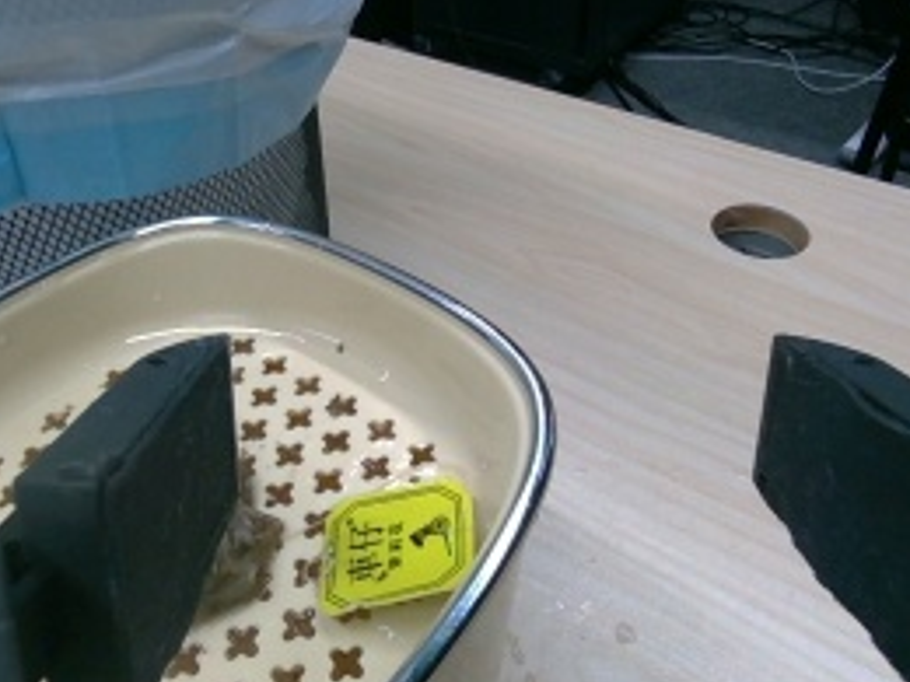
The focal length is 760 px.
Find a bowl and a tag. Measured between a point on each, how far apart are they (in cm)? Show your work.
Bowl: at (390, 393), depth: about 19.1 cm
Tag: at (400, 543), depth: about 15.4 cm
Difference in the image plane: about 2.8 cm
Depth difference = 19.1 - 15.4 = 3.7 cm
Straight-line distance = sqrt(difference in the image plane^2 + depth difference^2) = sqrt(2.8^2 + 3.7^2) = 4.6 cm
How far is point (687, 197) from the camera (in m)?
0.436
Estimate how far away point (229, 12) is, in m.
0.203
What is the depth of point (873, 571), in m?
0.076
